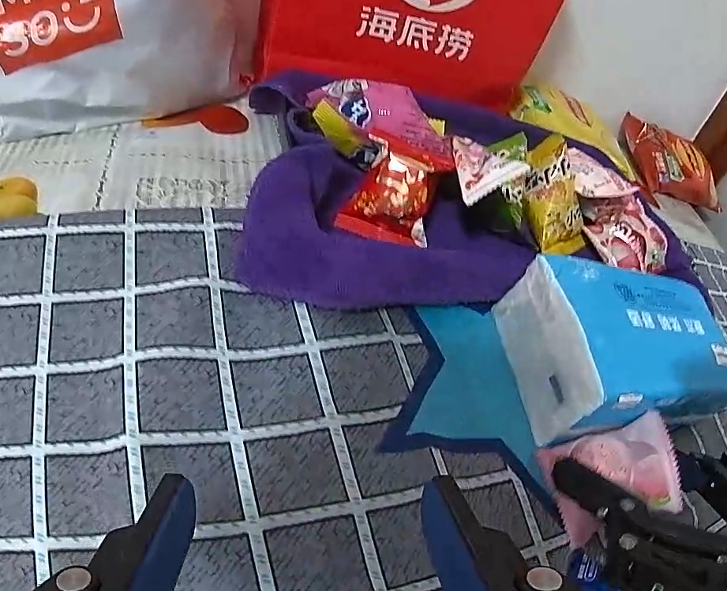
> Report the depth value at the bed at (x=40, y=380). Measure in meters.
Roughly 0.173 metres
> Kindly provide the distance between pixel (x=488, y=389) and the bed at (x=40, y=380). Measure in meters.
Roughly 0.214 metres
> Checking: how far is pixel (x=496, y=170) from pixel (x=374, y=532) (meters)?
Roughly 0.187 metres
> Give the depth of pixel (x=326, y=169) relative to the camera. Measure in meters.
Roughly 0.271 metres
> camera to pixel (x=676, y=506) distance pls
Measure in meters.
Roughly 0.184 metres
